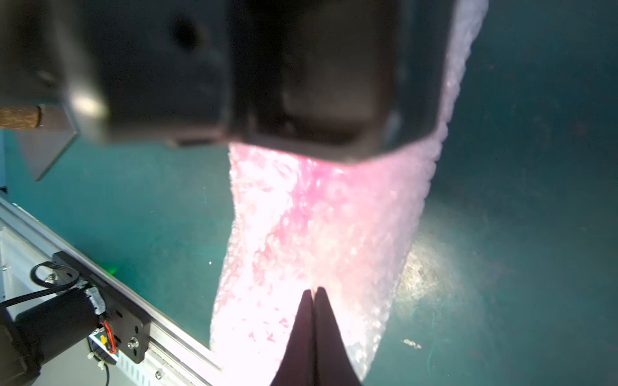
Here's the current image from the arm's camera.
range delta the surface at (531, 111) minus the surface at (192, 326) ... -122 millimeters.
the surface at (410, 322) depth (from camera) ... 162 millimeters.
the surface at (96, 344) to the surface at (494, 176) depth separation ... 179 millimeters.
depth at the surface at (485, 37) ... 126 millimeters.
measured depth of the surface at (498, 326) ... 143 millimeters.
